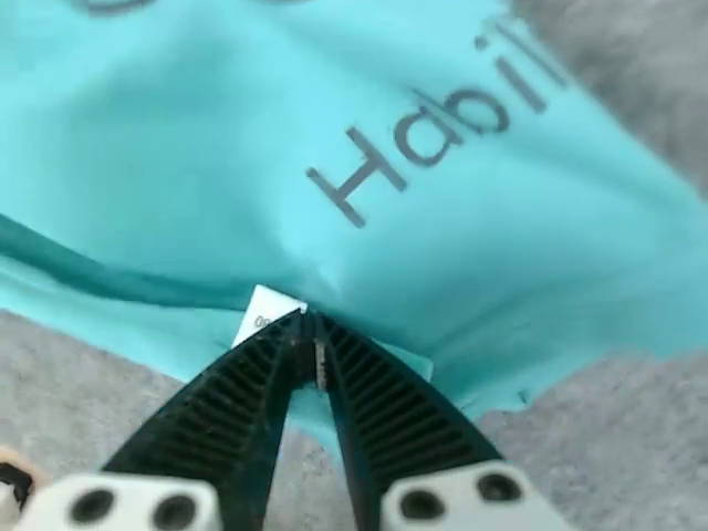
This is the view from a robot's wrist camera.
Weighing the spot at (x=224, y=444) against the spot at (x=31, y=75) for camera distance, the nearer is the spot at (x=224, y=444).
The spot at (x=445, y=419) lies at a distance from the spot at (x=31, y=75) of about 12.4 cm.
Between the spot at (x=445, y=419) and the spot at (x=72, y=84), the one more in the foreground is the spot at (x=445, y=419).
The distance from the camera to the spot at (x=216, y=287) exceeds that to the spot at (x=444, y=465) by 6.6 cm.
